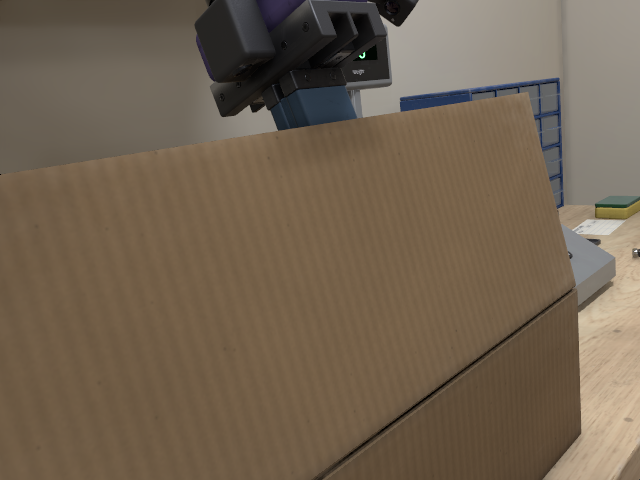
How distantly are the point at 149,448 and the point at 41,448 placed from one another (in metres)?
0.04

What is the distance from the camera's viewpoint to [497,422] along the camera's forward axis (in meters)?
0.41

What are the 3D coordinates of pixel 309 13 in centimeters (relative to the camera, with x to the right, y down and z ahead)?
(-0.5, -11.0, 29.4)

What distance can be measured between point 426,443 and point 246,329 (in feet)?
0.48

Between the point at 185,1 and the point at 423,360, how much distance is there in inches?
30.33

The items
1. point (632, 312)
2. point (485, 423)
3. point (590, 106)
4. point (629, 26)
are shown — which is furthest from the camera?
point (590, 106)

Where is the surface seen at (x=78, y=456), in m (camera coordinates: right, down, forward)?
(-0.084, 0.075, 0.211)

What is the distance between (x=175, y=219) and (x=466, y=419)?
232 millimetres

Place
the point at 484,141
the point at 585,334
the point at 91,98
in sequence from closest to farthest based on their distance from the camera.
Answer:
the point at 484,141
the point at 585,334
the point at 91,98

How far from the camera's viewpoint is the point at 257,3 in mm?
315

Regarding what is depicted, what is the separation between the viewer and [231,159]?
27.4 cm

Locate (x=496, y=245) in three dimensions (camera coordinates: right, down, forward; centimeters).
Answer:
(12.2, 0.4, 42.0)

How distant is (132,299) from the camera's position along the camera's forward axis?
0.23 metres

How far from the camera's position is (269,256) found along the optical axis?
281 millimetres

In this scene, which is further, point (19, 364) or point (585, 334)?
point (585, 334)

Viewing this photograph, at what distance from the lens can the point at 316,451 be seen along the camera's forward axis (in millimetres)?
283

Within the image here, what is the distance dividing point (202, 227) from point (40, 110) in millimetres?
630

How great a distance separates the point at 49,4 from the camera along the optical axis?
782mm

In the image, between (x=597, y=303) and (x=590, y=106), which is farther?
(x=590, y=106)

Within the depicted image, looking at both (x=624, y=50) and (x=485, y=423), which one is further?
(x=624, y=50)

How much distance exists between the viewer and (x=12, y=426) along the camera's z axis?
0.651 ft

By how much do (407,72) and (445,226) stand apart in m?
1.03

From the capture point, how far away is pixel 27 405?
0.20 m
